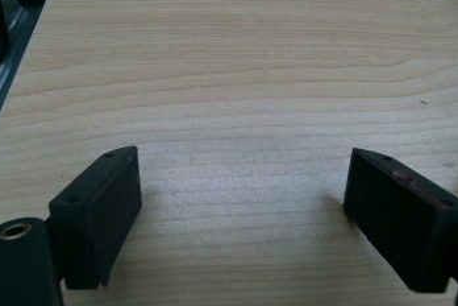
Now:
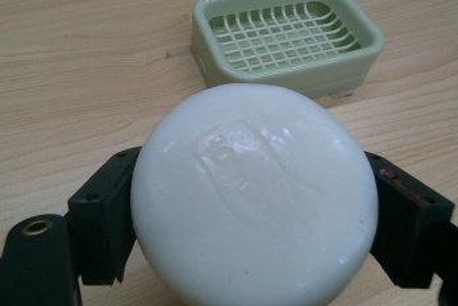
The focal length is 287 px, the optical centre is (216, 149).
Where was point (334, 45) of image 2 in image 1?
out of view
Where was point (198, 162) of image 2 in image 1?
out of view
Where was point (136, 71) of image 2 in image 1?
[399, 4]
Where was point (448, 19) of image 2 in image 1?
out of view
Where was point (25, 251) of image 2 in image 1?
on the gripper
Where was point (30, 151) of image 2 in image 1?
[282, 66]
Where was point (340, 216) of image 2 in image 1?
out of view
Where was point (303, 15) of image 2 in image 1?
out of view
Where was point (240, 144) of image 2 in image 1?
out of view
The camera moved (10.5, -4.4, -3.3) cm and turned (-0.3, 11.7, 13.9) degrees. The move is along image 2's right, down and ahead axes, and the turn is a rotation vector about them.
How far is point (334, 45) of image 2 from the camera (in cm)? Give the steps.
In image 1: out of view, so can't triangulate
Estimated depth ≈ 21.5 cm
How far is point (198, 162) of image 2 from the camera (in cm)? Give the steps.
In image 1: out of view, so can't triangulate
Estimated depth ≈ 7.1 cm
